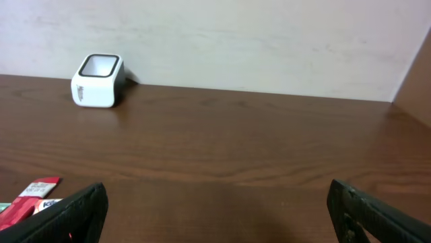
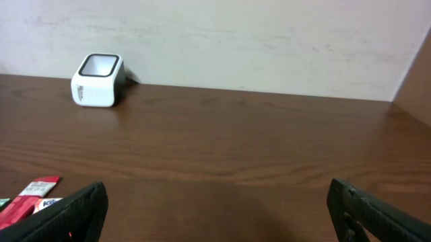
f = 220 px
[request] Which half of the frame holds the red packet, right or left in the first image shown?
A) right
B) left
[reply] B
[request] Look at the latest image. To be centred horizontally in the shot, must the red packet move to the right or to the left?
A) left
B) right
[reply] B
